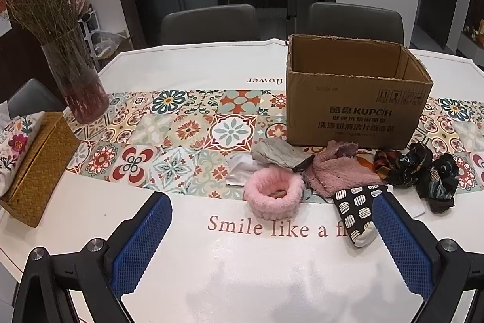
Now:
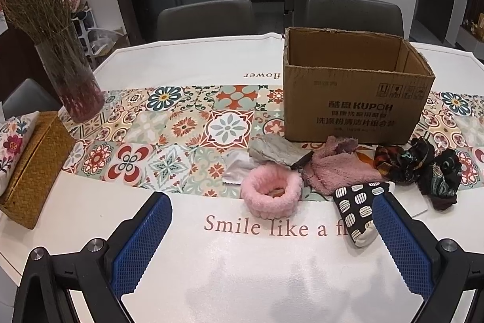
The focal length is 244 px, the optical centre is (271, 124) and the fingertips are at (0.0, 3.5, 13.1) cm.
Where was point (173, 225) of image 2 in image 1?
[174, 225]
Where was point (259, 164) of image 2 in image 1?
[262, 166]
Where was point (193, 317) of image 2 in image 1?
[195, 315]
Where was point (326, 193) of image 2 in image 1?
[327, 196]
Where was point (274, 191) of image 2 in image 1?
[277, 192]
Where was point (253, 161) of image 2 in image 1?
[256, 164]
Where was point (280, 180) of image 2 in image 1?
[282, 182]
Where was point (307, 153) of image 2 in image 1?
[309, 157]
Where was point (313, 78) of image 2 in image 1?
[315, 84]
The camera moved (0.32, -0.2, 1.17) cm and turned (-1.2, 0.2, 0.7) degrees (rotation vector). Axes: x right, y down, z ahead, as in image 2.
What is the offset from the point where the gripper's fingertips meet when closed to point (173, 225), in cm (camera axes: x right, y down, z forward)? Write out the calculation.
Same point in image 1: (174, 225)
Lens distortion: too large to triangulate
Estimated depth ≈ 31.5 cm
Right of the camera ≈ -14.5 cm
Down from the camera ≈ 14.8 cm
Offset = (right, down, depth) - fingertips = (-14.5, 14.8, 31.5) - (0.0, 3.5, 13.1) = (-14.5, 11.3, 18.4) cm
Between the fingers? no
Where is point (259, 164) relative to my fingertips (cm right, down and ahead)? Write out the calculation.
Same point in image 1: (262, 166)
Lens distortion: small
Corrected for the turn = (262, 166) rotated by (1.2, -0.2, -0.7) degrees = (262, 161)
Parallax in x = 262 - 259 = 3 px, too small to triangulate
Estimated depth ≈ 35.5 cm
Right of the camera = (x - centre x) · depth / focal length = (259 - 271) · 35.5 / 244 = -1.7 cm
Down from the camera = (y - centre y) · depth / focal length = (164 - 124) · 35.5 / 244 = 5.8 cm
Offset = (right, down, depth) - fingertips = (-1.7, 5.8, 35.5) - (0.0, 3.5, 13.1) = (-1.7, 2.3, 22.4) cm
Between the fingers? no
